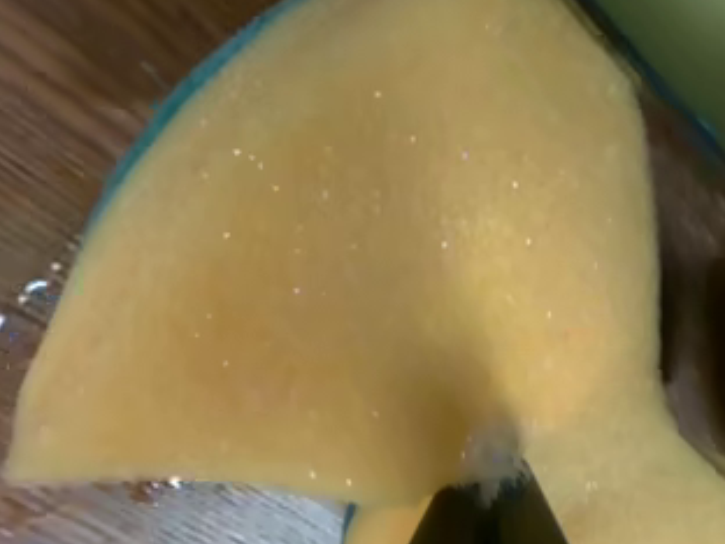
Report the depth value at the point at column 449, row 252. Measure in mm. 115 mm or so.
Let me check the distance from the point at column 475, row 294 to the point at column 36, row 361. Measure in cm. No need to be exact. Roughly 7 cm in a straight line.
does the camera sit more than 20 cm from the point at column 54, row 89 no
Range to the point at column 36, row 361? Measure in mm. About 121 mm.
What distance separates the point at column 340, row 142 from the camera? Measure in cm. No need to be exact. It's about 11 cm away.
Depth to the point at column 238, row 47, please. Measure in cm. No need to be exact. Around 11 cm.
